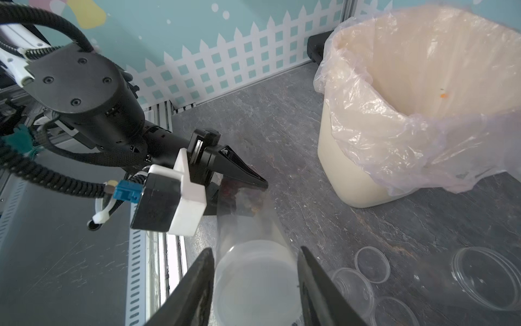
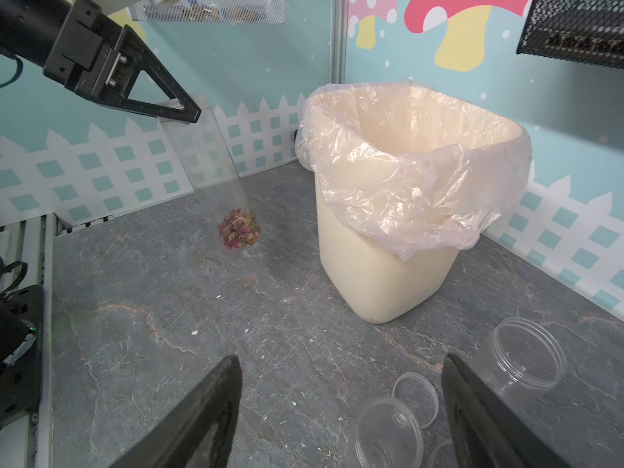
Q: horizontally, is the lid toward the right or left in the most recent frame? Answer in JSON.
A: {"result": "right"}
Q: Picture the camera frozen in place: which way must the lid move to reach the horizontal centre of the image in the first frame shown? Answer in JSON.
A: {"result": "left"}
